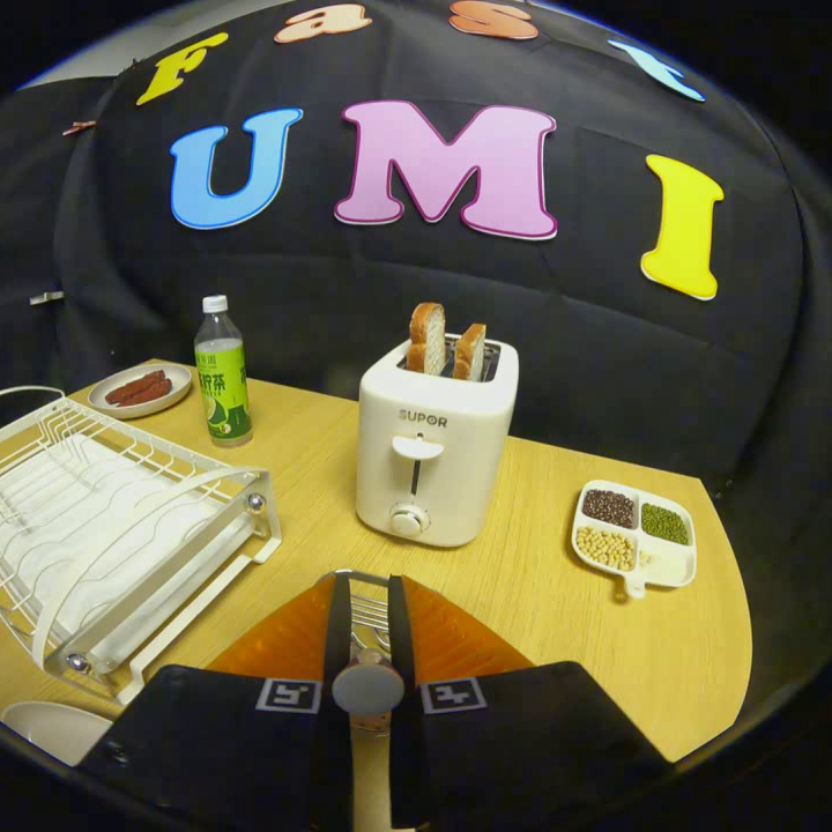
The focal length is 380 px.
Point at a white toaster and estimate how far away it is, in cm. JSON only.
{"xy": [435, 417], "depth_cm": 26.3}
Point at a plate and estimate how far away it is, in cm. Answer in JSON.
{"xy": [177, 373], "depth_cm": 63.0}
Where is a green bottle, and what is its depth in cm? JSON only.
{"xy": [218, 339], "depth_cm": 39.3}
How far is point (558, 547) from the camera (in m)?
0.319
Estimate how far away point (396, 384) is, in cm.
27.7
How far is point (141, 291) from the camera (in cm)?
69.3
